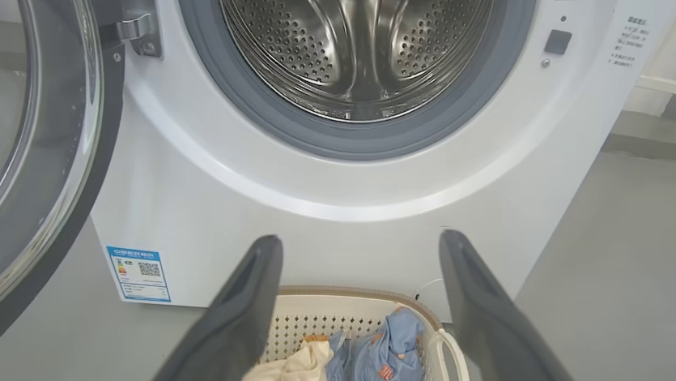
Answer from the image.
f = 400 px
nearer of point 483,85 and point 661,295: point 483,85
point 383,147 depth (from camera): 446 millimeters
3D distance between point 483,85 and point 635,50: 148 millimeters
